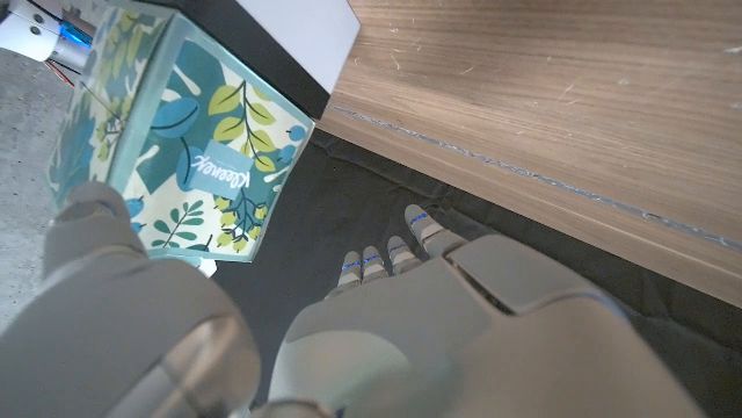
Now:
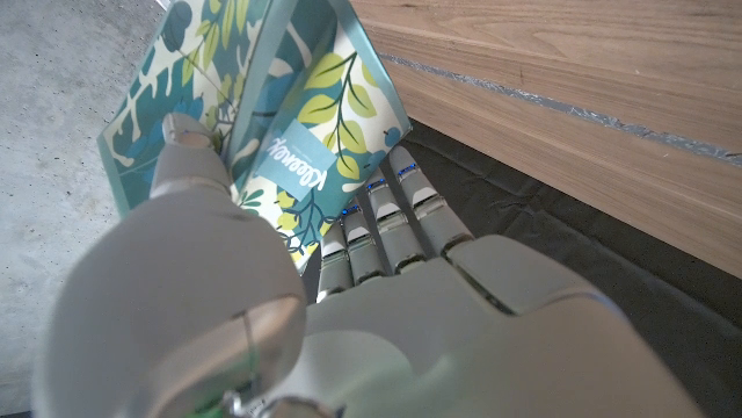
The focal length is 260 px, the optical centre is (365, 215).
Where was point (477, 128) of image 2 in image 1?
[387, 148]
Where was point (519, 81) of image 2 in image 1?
[399, 123]
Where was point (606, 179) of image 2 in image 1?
[483, 184]
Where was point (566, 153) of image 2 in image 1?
[452, 167]
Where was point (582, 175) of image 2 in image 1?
[469, 181]
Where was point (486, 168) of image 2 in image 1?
[404, 177]
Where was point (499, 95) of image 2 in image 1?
[390, 129]
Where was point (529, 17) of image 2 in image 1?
[384, 88]
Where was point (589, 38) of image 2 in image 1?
[426, 106]
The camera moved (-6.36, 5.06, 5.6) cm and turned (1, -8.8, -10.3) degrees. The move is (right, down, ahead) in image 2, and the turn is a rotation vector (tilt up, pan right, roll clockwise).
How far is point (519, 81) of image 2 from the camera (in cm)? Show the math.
Same point in image 1: (399, 123)
Lens distortion: small, but non-square pixels can throw off triangulation
Depth by eye: about 33.3 cm
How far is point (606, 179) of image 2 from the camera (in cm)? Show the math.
Same point in image 1: (483, 184)
Lens distortion: small
With the camera's turn undone = (483, 184) rotated by (-1, 8.8, 10.3) degrees = (539, 213)
Shift in x = 539 - 606 = -67 px
Pixels from centre = 539 - 365 = 174 px
Depth = (focal length * move right - pixels from centre * move ahead) / shift = (260 * (-6.36) - 174 * 5.6) / (-67) = (-1653.6 - 974.4) / (-67) = -2628 / (-67) = 39.2 cm
